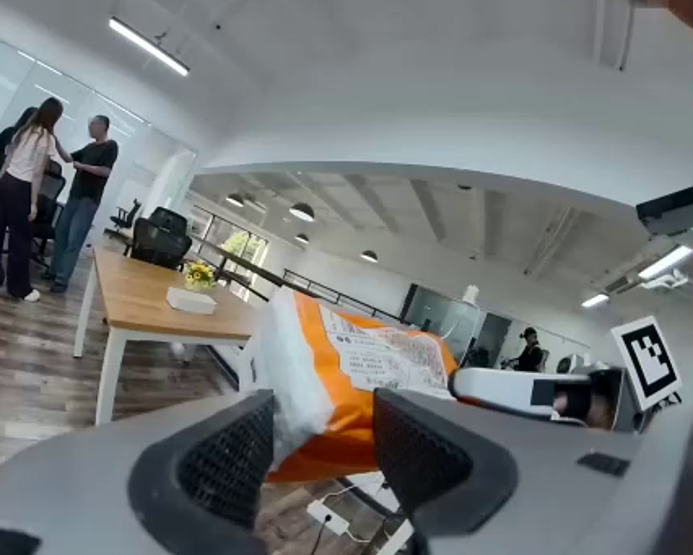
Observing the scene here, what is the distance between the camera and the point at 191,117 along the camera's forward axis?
3.235m

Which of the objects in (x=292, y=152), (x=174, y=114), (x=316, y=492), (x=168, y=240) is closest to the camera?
(x=316, y=492)

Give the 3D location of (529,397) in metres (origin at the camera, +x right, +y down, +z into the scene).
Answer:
(0.122, 0.079, 0.135)

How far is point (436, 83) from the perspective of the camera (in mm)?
1751

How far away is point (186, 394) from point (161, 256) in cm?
119.8

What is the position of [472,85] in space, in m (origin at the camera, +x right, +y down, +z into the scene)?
(1.042, -1.526, 1.579)

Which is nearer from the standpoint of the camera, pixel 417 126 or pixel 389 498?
pixel 389 498

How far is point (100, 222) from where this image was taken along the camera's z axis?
2709mm

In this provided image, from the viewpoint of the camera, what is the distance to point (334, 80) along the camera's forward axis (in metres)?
2.431

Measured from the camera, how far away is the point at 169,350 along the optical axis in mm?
1818

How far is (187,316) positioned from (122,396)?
85.7 centimetres

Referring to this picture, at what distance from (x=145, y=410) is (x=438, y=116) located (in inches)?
111.98

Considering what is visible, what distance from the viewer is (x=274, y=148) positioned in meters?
2.661

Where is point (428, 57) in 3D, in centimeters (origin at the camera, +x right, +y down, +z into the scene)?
(83.0, -208.6, 184.3)

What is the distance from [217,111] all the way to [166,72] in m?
1.092

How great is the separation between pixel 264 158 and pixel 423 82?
193.1 centimetres

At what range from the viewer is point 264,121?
2989 millimetres

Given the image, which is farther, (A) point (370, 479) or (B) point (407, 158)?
(B) point (407, 158)

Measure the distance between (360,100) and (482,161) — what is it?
1.453 m

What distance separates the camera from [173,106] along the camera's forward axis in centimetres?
292.7

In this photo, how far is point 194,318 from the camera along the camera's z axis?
925 millimetres

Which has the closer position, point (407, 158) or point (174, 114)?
point (407, 158)

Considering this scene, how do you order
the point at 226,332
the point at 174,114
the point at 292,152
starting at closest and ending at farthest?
the point at 226,332
the point at 292,152
the point at 174,114
